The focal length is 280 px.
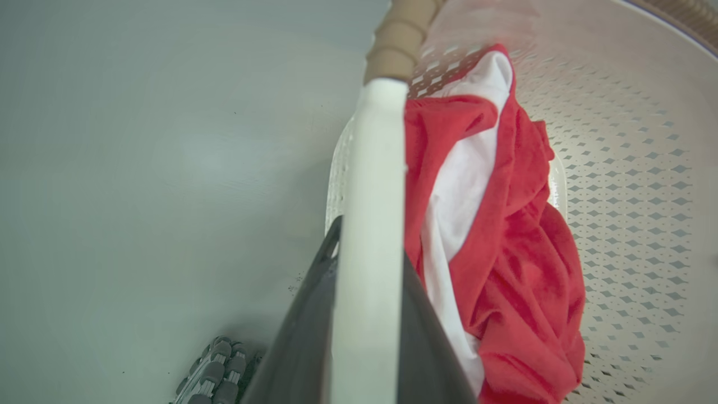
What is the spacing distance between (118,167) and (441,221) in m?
0.37

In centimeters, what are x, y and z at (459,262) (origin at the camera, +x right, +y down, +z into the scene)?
(4.8, 2.3, 13.1)

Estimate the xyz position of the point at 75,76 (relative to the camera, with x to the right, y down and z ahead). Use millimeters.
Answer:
(-306, -149, 274)

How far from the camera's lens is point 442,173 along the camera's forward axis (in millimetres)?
127

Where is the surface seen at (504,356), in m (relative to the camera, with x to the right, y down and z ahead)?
(0.069, 0.068, 0.128)

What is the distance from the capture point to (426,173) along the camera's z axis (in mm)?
119

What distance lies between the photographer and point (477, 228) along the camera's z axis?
0.13 meters

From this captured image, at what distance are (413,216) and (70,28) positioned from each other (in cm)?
41.4

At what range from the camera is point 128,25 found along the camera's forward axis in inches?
11.32

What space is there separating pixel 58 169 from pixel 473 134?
40.8 centimetres

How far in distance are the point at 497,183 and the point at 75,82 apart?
420 millimetres

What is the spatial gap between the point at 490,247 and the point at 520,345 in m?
0.05

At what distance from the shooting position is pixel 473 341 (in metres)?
0.14

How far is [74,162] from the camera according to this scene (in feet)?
0.94

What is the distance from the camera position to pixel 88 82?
28.1 cm

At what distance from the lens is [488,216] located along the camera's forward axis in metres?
0.13

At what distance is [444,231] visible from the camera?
0.13 metres
